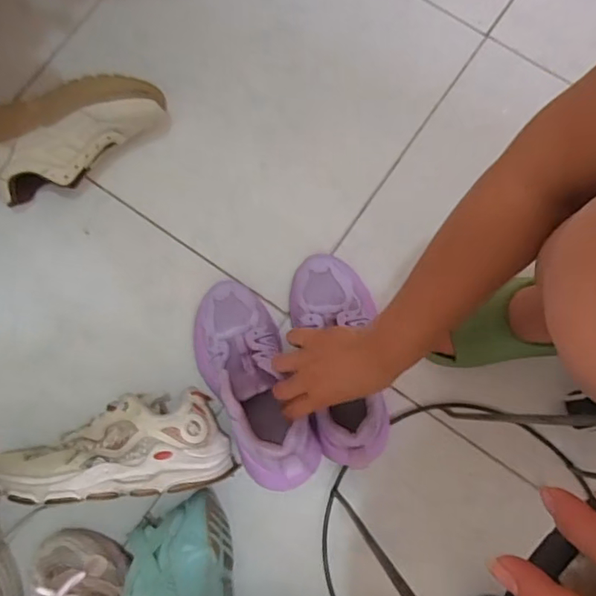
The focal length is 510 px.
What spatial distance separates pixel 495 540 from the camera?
600 millimetres

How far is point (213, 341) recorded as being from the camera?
589 millimetres

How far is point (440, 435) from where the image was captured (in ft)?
2.036

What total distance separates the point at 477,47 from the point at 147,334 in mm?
604

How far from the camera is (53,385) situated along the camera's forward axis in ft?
2.082

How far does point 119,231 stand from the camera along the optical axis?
673 millimetres

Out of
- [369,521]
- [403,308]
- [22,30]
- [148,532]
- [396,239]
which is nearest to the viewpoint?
[403,308]

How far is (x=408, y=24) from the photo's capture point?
0.743 meters

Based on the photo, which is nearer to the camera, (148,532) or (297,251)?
(148,532)

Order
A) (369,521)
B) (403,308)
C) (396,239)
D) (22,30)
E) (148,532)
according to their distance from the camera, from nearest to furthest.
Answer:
(403,308), (148,532), (369,521), (396,239), (22,30)

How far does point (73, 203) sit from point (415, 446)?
0.544 m

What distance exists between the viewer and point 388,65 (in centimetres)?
72.6

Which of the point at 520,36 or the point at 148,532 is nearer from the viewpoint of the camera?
the point at 148,532

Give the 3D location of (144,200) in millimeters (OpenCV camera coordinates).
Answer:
(-205, -129, 676)

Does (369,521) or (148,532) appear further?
(369,521)

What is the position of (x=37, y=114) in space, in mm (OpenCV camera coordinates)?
(-314, -221, 611)

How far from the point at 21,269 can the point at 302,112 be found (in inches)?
16.99

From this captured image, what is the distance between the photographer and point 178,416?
54.2cm

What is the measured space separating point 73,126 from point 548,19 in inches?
25.91

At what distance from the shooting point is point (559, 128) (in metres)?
0.316

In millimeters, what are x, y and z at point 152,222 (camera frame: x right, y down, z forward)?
(-194, -100, 672)

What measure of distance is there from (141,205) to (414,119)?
0.388 m

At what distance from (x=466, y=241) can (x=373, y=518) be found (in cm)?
38.0
